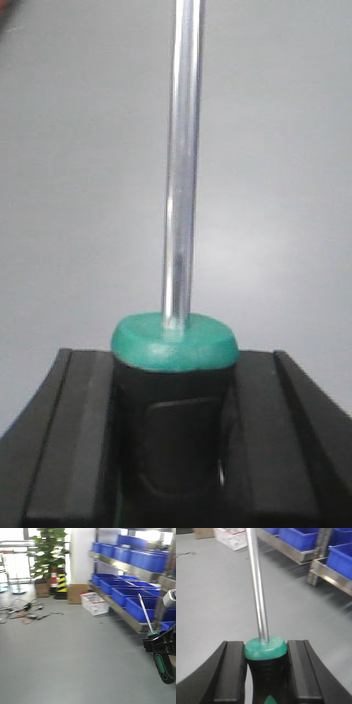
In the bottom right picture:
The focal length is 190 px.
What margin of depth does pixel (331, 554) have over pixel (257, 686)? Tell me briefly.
Depth-wise, pixel (331, 554) exceeds pixel (257, 686) by 1.36 meters.
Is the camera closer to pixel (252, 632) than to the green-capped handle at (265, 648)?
No
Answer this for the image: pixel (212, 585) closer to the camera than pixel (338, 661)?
No
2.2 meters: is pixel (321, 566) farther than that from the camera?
No
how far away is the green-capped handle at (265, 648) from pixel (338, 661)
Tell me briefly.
The estimated distance from the green-capped handle at (265, 648) to pixel (338, 661) is 1.38 meters.
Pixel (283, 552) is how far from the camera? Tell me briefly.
The range from the camera to pixel (283, 552) is 1.89 meters.
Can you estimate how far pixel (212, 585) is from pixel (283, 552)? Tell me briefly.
The segment joining pixel (283, 552) and pixel (212, 585) has a length of 0.79 meters.
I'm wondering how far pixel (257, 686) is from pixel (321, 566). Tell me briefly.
The distance of pixel (321, 566) from pixel (257, 686) is about 1.60 meters.
